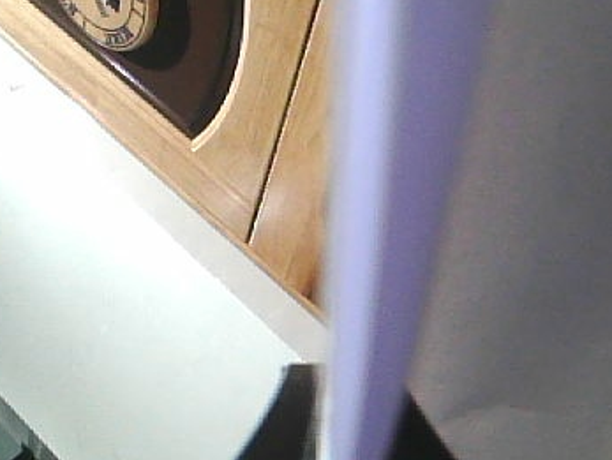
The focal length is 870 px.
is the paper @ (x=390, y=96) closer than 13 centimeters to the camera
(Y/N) N
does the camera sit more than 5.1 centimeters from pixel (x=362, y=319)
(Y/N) Y
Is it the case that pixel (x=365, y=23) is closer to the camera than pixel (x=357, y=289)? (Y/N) N
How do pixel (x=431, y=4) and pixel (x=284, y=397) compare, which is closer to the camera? Pixel (x=284, y=397)
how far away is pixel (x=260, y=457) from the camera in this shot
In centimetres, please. About 9.2 centimeters
